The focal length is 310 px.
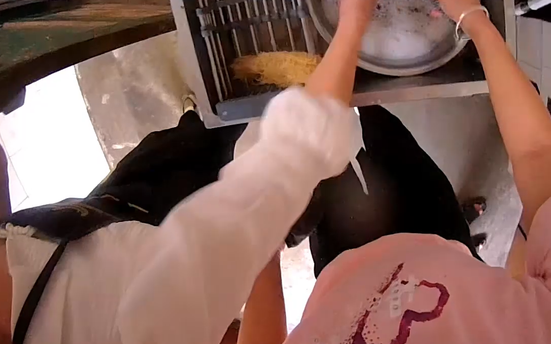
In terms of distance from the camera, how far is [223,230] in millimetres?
246

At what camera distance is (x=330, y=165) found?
1.071 feet

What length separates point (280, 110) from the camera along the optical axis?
325 mm

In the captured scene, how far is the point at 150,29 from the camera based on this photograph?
0.675 meters

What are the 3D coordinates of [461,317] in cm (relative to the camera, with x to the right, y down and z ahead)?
(13.8, 11.5, 18.9)

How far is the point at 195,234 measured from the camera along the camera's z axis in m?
0.239

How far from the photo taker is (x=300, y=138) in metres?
0.309

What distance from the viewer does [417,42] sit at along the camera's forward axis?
54.5 cm

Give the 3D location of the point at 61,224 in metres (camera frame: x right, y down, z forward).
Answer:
(-0.232, 0.061, 0.278)

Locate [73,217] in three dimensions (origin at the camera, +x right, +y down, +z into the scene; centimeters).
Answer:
(-23.0, 5.6, 30.0)

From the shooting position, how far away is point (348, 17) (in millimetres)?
370

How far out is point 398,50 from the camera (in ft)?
1.819

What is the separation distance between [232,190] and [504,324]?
255 millimetres
